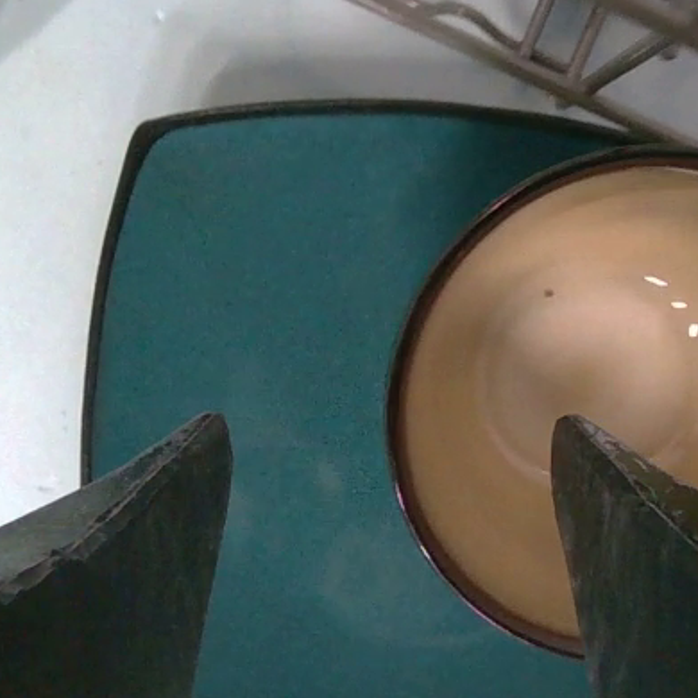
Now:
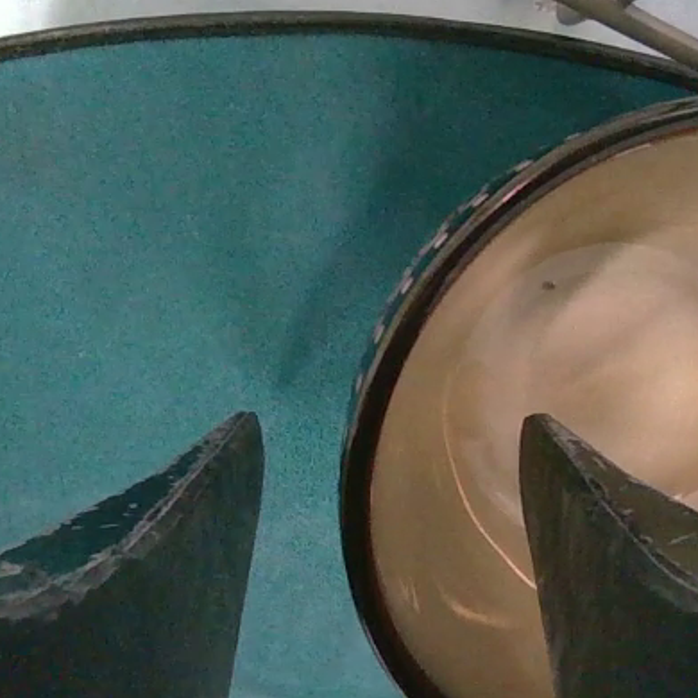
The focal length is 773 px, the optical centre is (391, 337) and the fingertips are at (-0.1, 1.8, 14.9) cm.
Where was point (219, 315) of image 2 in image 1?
[305, 309]
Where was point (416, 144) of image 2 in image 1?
[452, 191]
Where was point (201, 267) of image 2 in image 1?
[295, 274]
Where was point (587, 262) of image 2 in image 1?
[578, 277]
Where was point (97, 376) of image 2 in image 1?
[217, 351]
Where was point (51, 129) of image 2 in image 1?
[203, 176]
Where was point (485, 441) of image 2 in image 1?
[499, 409]
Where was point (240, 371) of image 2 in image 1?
[317, 350]
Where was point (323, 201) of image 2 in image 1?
[385, 230]
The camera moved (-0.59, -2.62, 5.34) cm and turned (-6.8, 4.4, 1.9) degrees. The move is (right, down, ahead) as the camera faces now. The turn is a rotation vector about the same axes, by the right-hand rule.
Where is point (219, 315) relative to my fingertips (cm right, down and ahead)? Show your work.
In image 1: (305, 309)
Lens distortion: small
With the camera's turn undone = (305, 309) rotated by (6.8, -4.4, -1.9) degrees = (240, 219)
Shift in y = 219 - 315 = -96 px
Pixels from centre = 219 - 337 = -118 px
Depth = (focal length × move down - pixels from centre × move ahead) / shift = (773 × (-2.62) - (-118) × 5.34) / (-96) = (-2025.26 - (-630.12)) / (-96) = -1395.14 / (-96) = 14.5 cm
Right of the camera = (x - centre x) × depth / focal length = (219 - 391) × 14.5 / 773 = -3.2 cm
Down from the camera = (y - centre y) × depth / focal length = (315 - 337) × 14.5 / 773 = -0.4 cm
Offset = (right, down, depth) - fingertips = (-3.2, -0.4, 14.5) - (-0.1, 1.8, 14.9) = (-3.1, -2.2, -0.4) cm
Between the fingers? maybe
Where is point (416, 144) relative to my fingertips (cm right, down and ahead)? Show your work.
In image 1: (452, 191)
Lens distortion: small
With the camera's turn undone = (452, 191) rotated by (6.8, -4.4, -1.9) degrees = (387, 93)
Shift in y = 93 - 144 = -51 px
Pixels from centre = 93 - 337 = -244 px
Depth = (focal length × move down - pixels from centre × move ahead) / shift = (773 × (-2.62) - (-244) × 5.34) / (-51) = (-2025.26 - (-1302.96)) / (-51) = -722.3 / (-51) = 14.2 cm
Right of the camera = (x - centre x) × depth / focal length = (416 - 391) × 14.2 / 773 = 0.5 cm
Down from the camera = (y - centre y) × depth / focal length = (144 - 337) × 14.2 / 773 = -3.5 cm
Offset = (right, down, depth) - fingertips = (0.5, -3.5, 14.2) - (-0.1, 1.8, 14.9) = (0.6, -5.3, -0.7) cm
Between the fingers? no
